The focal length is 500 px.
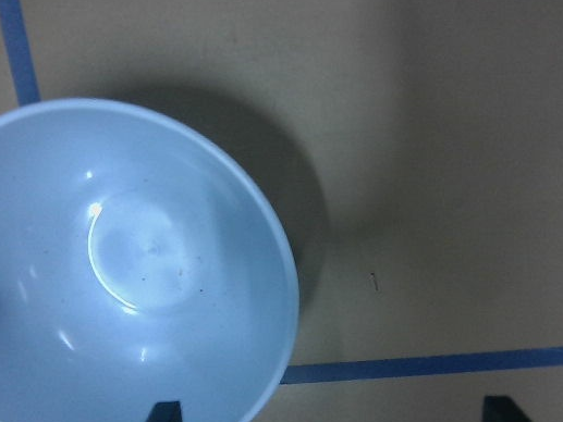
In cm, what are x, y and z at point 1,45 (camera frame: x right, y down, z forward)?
(-11.3, -6.7, 20.8)

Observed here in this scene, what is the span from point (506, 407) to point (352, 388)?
4.45 inches

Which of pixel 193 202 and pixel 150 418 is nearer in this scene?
pixel 150 418

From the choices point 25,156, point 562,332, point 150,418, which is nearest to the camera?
point 150,418

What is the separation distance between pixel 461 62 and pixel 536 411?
166 millimetres

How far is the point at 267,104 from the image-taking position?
208 mm

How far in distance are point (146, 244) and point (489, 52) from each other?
16.1 centimetres

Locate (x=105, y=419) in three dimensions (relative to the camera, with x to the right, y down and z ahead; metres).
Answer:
(-0.070, 0.083, 0.200)

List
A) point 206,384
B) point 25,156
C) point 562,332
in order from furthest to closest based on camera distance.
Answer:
point 562,332
point 206,384
point 25,156

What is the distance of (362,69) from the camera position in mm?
203

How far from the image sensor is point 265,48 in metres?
0.20

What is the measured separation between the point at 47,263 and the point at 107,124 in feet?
0.25

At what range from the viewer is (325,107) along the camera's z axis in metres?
0.21

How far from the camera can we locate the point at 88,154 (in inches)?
7.63

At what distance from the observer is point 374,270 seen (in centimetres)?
22.3

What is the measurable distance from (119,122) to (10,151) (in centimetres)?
4.0

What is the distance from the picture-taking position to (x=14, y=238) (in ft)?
0.67

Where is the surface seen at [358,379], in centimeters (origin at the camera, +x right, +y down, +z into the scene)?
(3.7, 8.0, 23.6)

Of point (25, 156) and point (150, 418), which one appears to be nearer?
point (150, 418)

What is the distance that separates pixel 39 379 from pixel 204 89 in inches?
5.32

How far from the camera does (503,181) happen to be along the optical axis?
21.0cm

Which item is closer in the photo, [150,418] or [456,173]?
[150,418]

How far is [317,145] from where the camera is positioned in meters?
0.21
